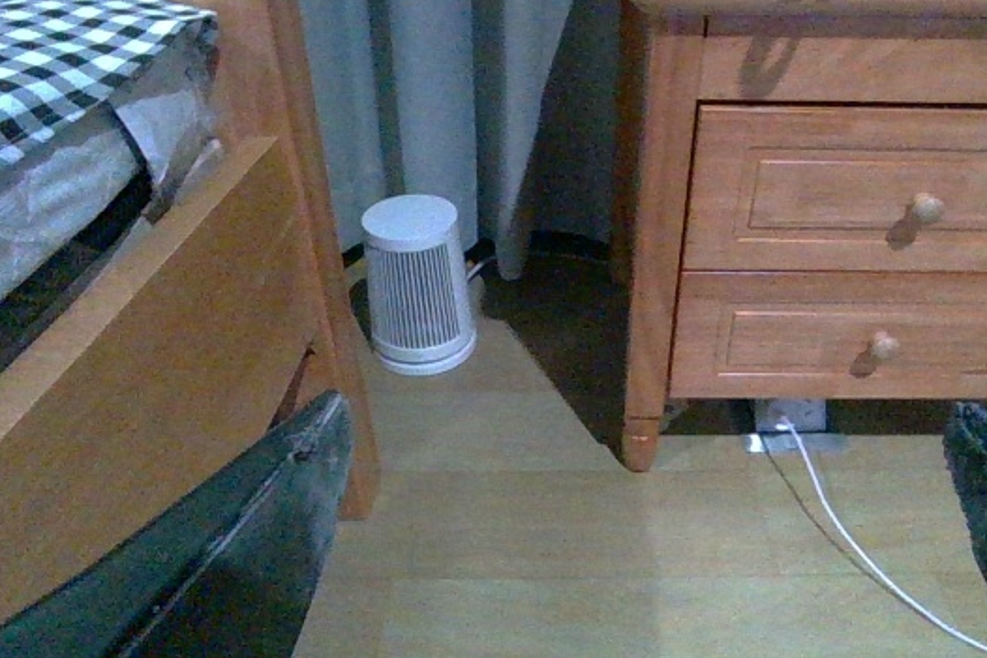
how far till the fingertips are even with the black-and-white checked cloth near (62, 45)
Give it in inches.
11.7
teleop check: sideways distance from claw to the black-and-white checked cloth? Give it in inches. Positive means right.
-10.5
